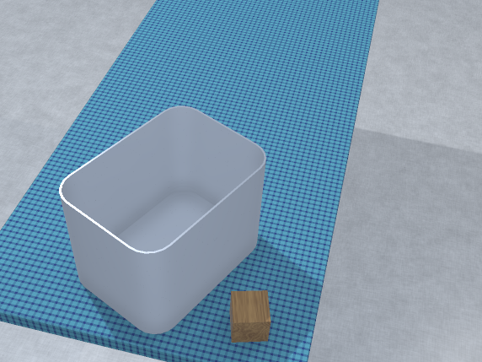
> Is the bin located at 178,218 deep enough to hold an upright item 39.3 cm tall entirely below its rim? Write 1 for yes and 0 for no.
0
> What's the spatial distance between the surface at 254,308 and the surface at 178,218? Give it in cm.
25.0 cm.
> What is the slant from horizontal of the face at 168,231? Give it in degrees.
0 deg.
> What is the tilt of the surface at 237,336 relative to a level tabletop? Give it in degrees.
90 deg.
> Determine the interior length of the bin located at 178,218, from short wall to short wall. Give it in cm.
25.5 cm.
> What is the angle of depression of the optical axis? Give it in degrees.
45 deg.
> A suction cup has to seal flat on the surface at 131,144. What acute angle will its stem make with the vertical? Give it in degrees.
90 deg.
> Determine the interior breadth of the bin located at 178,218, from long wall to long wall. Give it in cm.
18.3 cm.
